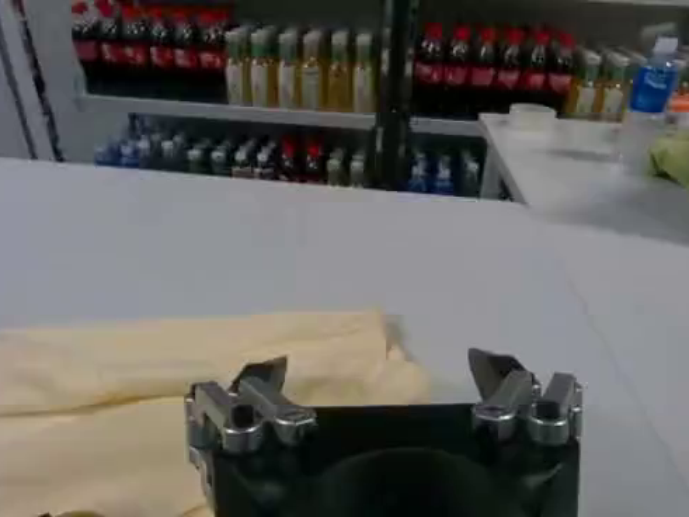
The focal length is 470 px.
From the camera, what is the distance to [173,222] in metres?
0.538

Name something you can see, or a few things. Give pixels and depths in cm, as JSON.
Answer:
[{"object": "T-shirt", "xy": [152, 365], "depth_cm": 33.5}]

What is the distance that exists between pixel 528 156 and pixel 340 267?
0.542 metres

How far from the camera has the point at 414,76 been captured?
126.3 cm

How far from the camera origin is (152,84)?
4.569 feet

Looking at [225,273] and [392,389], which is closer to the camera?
[392,389]

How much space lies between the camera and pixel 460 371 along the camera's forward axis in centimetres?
33.9

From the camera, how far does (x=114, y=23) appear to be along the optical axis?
4.332 feet

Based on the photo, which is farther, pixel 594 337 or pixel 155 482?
pixel 594 337

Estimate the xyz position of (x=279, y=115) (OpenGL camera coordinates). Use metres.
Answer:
(-0.180, 0.401, -1.330)

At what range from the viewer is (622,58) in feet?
3.977

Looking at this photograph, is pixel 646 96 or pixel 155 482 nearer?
pixel 155 482

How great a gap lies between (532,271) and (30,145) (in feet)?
7.701

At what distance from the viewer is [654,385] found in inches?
12.97

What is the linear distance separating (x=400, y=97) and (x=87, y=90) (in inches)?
36.26

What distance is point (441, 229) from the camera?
0.549 meters

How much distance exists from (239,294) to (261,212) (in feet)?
0.575

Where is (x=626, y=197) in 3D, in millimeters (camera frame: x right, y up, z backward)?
(426, 92, -678)
